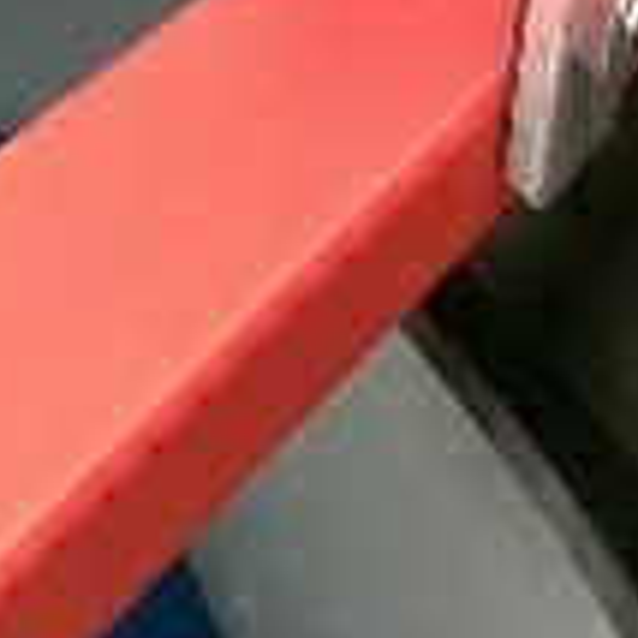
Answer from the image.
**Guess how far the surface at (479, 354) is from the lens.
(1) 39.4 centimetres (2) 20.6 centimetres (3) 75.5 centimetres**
2

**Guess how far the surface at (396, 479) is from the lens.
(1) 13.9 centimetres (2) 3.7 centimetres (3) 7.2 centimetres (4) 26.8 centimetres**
4

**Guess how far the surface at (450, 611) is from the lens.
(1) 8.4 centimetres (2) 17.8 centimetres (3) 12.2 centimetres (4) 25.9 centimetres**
4

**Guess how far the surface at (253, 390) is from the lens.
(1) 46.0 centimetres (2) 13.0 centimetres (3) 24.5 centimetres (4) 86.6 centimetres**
2

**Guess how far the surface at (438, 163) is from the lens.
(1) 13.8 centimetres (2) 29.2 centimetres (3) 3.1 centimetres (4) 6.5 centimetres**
1

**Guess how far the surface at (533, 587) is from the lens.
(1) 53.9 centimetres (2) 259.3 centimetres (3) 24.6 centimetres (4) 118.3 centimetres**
3

